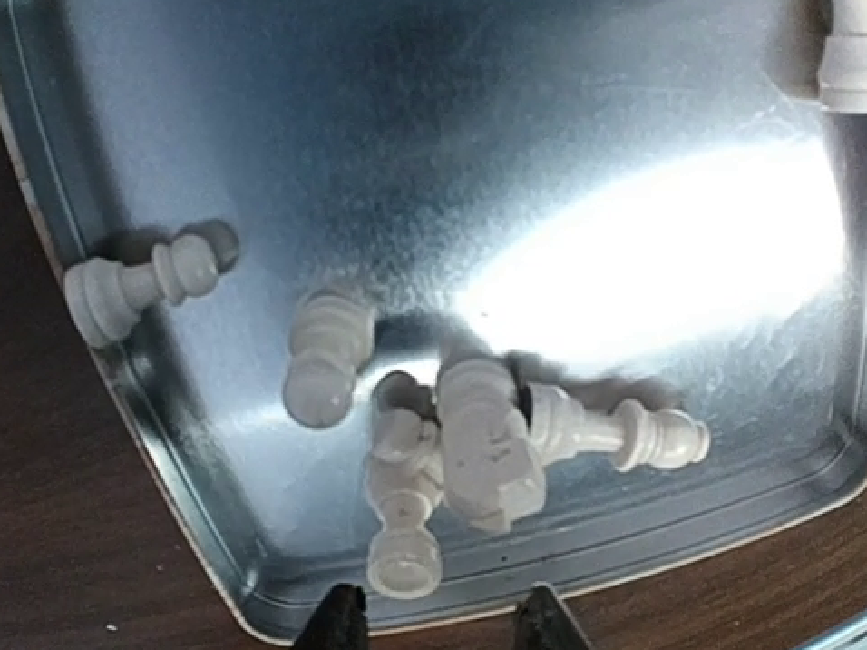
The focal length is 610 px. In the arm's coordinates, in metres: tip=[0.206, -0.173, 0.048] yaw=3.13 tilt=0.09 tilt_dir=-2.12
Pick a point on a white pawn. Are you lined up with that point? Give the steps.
White pawn: at (106, 295)
Spot straight below the gripper: (438, 555)
Gap right in the image ~ -0.059 m
Gap up in the image ~ 0.048 m
Image right, in the arm's axes = (cos(yaw), sin(yaw)) = (cos(3.13), sin(3.13)) = (-1.000, 0.012)
Image up, in the arm's axes = (-sin(yaw), cos(yaw)) = (-0.012, -1.000)
Move = gap right * image right + gap up * image up = -0.059 * (-1.000, 0.012) + 0.048 * (-0.012, -1.000) = (0.058, -0.049) m
Target = tip + move = (0.206, -0.173) + (0.058, -0.049) = (0.264, -0.222) m
Length of the move = sqrt(0.058**2 + (-0.049)**2) = 0.076 m
Lined up (within 0.02 m)? 0.076 >= 0.02, so no
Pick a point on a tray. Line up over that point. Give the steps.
Tray: at (481, 86)
Spot straight below the gripper: (438, 555)
Gap right in the image ~ 0.008 m
Gap up in the image ~ 0.080 m
Image right, in the arm's axes = (cos(yaw), sin(yaw)) = (cos(3.13), sin(3.13)) = (-1.000, 0.012)
Image up, in the arm's axes = (-sin(yaw), cos(yaw)) = (-0.012, -1.000)
Move = gap right * image right + gap up * image up = 0.008 * (-1.000, 0.012) + 0.080 * (-0.012, -1.000) = (-0.009, -0.080) m
Target = tip + move = (0.206, -0.173) + (-0.009, -0.080) = (0.197, -0.253) m
Length of the move = sqrt((-0.009)**2 + (-0.080)**2) = 0.081 m
Lined up already (within 0.02 m)? 0.081 >= 0.02, so no
